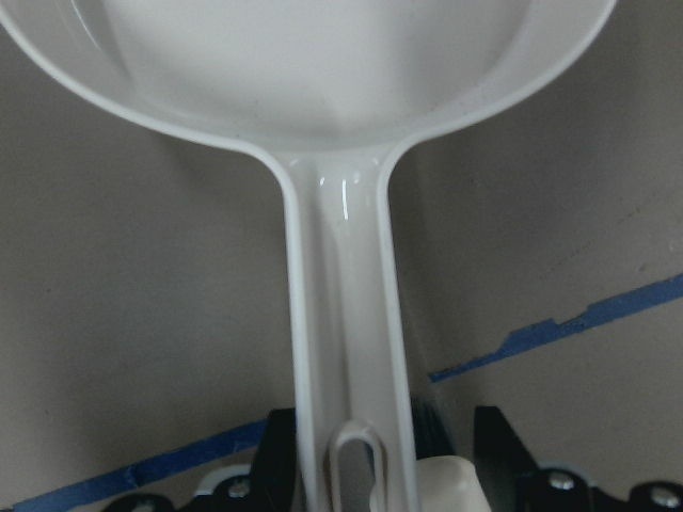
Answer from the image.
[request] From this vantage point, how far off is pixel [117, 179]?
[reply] 20.2 cm
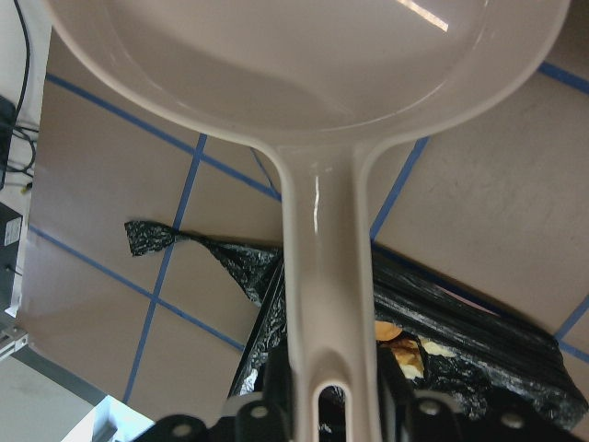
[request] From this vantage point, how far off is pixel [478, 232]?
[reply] 45.6 cm
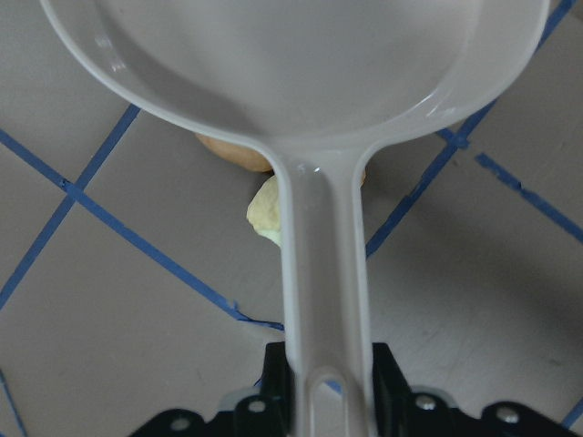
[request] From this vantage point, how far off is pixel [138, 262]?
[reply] 37.8 cm
